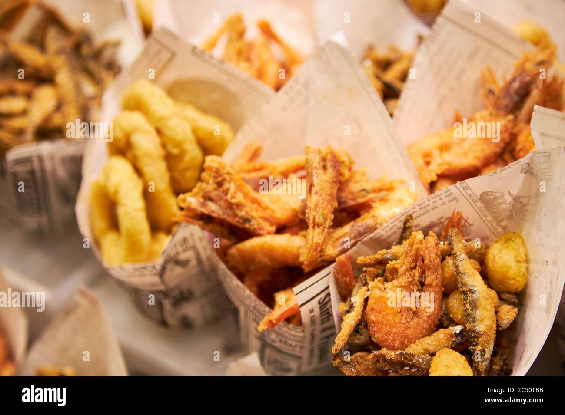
the rolled newspaper wrapper at (x=287, y=133) width estimate (inches):
4.1
the battered squid ring at (x=147, y=165) estimated length (inches):
2.7
width across the fried food pile at (x=288, y=216) (inches):
4.4
